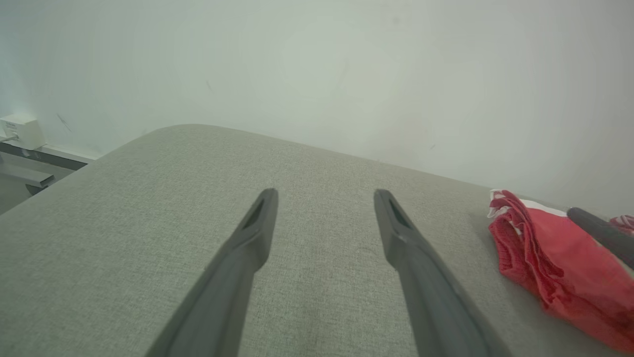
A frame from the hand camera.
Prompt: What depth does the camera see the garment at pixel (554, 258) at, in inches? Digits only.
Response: 8.4

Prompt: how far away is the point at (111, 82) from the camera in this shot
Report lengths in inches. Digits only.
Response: 23.8

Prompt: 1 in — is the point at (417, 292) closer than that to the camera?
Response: nope

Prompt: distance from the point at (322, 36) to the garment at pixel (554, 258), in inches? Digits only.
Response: 21.3

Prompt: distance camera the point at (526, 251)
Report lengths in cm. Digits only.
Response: 22.6

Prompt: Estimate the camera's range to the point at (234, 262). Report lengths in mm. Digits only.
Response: 72

